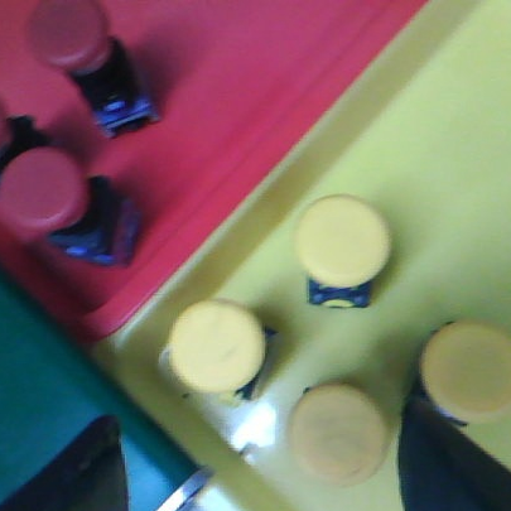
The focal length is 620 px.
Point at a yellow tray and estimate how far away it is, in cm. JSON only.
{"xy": [504, 145], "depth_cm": 32.2}
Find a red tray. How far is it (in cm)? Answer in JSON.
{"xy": [242, 75], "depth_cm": 34.6}
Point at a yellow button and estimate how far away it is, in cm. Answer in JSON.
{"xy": [341, 236], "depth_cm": 24.7}
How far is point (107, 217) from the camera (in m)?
0.301
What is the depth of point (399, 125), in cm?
33.2
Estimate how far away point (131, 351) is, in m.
0.304
